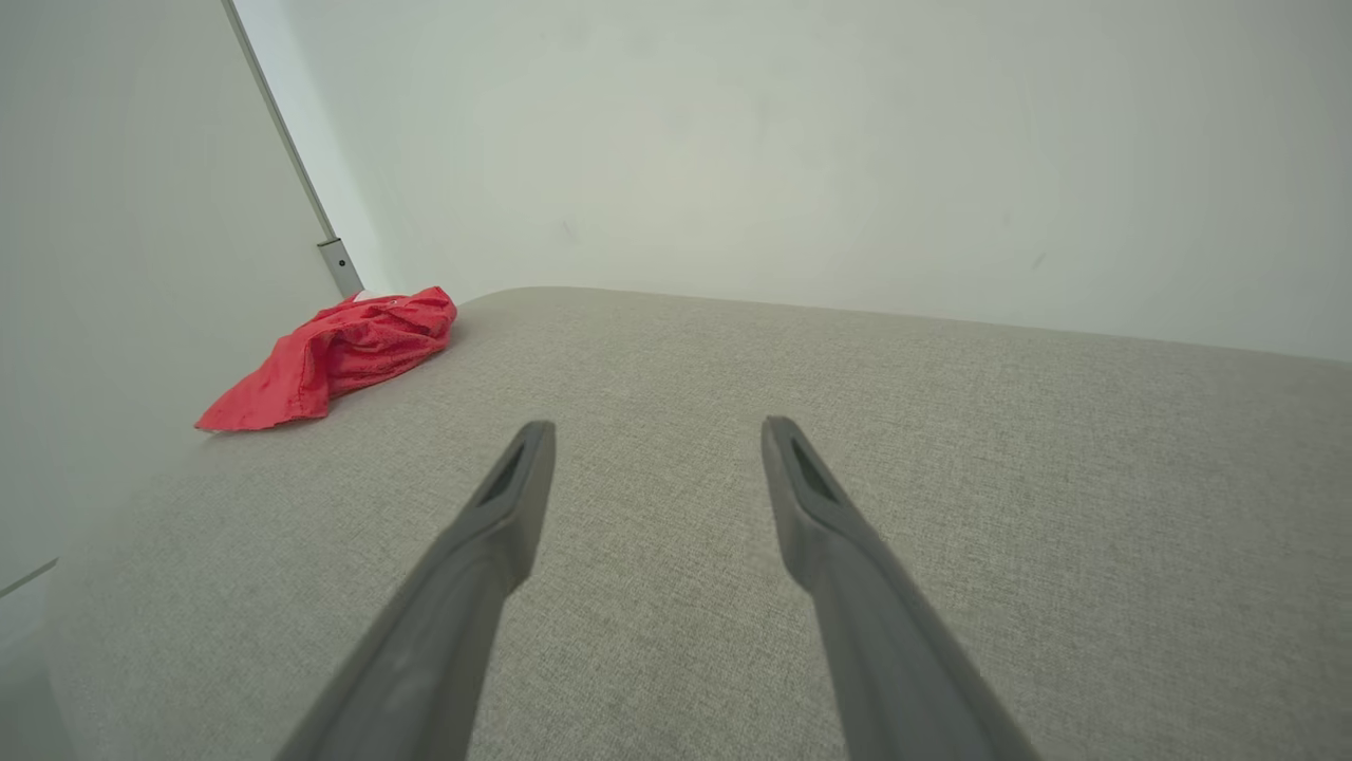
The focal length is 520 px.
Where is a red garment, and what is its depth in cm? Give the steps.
Position in the image: (338, 354)
Edge pixels: (201, 429), (448, 296)
Span in pixels = √((448 - 201)² + (429 - 296)²) = 281 px
Physical span ≈ 23.1 cm
Depth = focal length · physical span / span in pixels = 520 · 23.1 / 281 = 42.7 cm
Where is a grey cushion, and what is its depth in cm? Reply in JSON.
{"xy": [898, 423], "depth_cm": 26.2}
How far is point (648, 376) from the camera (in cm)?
34.4
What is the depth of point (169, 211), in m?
0.791
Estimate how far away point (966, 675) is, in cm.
5.8
